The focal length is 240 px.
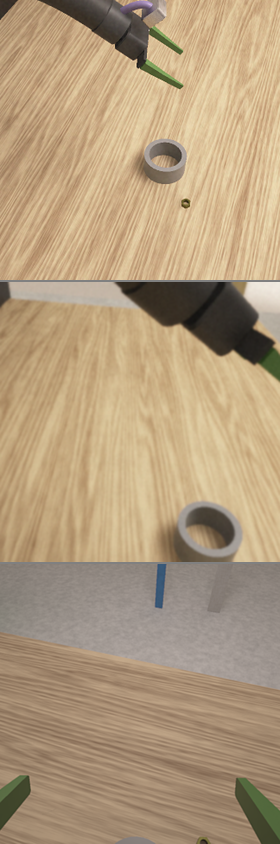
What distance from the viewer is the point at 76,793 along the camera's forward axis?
426 mm

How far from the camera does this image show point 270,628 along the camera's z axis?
247.6 centimetres

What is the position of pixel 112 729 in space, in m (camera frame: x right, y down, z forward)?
(-0.057, 0.054, 0.516)

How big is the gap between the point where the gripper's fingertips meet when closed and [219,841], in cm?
33.5

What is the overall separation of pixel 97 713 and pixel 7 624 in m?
2.38

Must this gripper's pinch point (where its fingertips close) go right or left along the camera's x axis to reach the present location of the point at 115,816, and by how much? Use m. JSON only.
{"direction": "left", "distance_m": 0.035}

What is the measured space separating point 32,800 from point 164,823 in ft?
0.74

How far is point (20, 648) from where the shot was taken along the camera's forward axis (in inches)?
27.31

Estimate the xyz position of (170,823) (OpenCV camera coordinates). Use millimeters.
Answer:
(50, 194, 396)

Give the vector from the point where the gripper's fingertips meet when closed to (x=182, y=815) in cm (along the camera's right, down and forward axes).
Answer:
(7.5, 14.4, 28.1)

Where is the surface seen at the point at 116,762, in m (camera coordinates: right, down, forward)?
(-0.045, 0.112, 0.466)

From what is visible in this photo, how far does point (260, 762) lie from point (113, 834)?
0.30 meters

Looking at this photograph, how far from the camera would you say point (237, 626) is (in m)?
2.49

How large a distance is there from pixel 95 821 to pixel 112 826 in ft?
0.09

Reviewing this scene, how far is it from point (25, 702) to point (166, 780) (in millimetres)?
361

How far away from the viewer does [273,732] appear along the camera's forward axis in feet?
1.70

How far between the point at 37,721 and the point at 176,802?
1.077 feet

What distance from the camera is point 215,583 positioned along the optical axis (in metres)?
2.46

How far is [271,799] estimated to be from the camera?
42.2 cm

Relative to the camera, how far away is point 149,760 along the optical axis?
46.9 centimetres

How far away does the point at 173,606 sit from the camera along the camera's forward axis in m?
2.73
